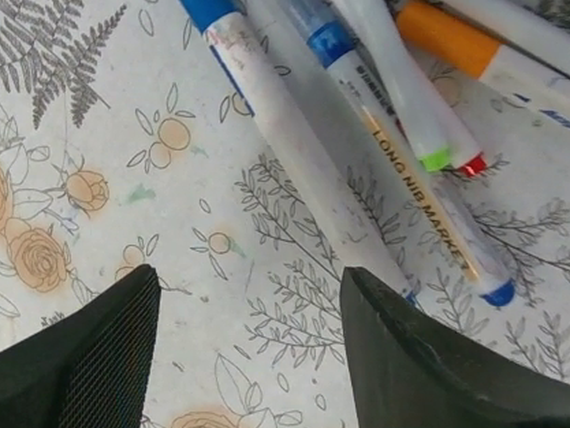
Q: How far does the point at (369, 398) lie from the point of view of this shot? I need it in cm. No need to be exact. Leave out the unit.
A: 11
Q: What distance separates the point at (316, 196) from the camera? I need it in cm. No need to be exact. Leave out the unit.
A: 19
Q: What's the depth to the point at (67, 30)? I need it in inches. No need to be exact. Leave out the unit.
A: 9
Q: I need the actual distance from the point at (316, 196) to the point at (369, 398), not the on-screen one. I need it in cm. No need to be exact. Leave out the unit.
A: 9
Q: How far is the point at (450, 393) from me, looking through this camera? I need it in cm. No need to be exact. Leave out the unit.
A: 7
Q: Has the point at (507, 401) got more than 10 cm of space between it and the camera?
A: Nope
